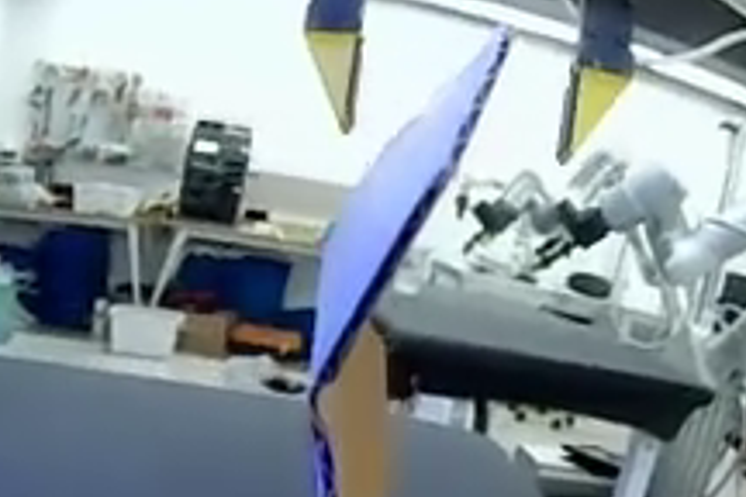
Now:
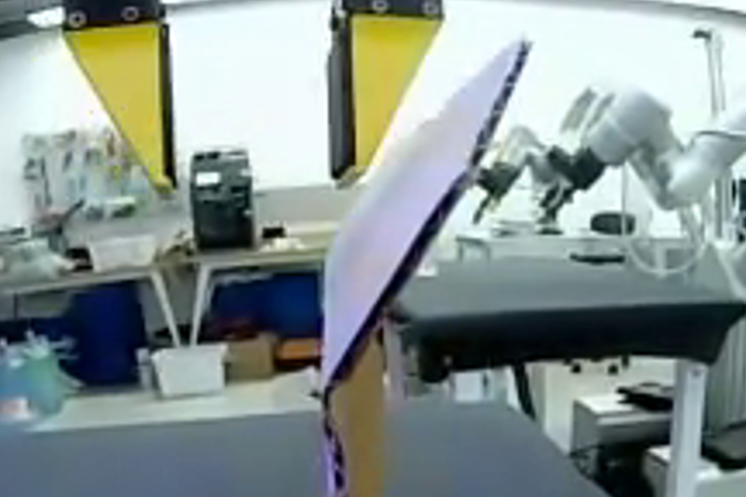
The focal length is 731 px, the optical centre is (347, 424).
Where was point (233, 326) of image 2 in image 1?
[195, 297]
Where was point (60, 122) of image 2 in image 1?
[76, 57]
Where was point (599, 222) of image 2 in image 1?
[576, 281]
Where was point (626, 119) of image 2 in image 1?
[642, 190]
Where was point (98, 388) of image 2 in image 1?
[49, 327]
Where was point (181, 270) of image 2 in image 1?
[157, 231]
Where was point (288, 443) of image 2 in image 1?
[270, 430]
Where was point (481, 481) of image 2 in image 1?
out of view
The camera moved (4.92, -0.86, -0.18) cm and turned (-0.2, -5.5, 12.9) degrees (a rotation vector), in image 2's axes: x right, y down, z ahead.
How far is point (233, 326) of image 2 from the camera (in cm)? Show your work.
Match in image 1: (195, 297)
Lens distortion: small
Without the rotation = (195, 297) rotated by (0.2, 5.5, -12.9) degrees = (242, 325)
Parallax in x = 242 - 233 = 9 px, too small to triangulate
Depth ≈ 441.6 cm
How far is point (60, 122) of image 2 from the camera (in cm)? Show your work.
Match in image 1: (76, 57)
Lens distortion: too large to triangulate
Depth ≈ 441.4 cm
